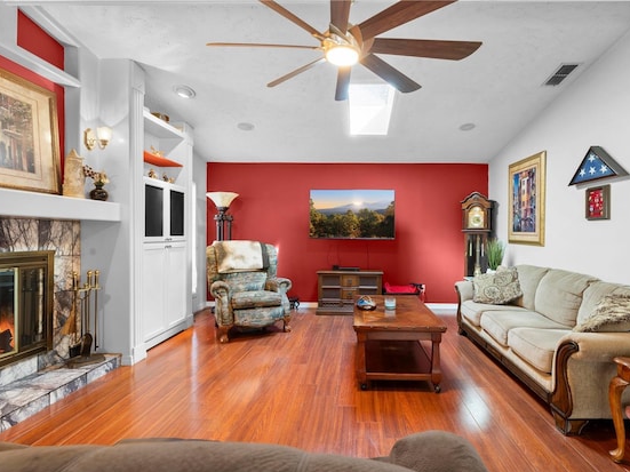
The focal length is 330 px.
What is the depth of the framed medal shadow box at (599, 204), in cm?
308.9
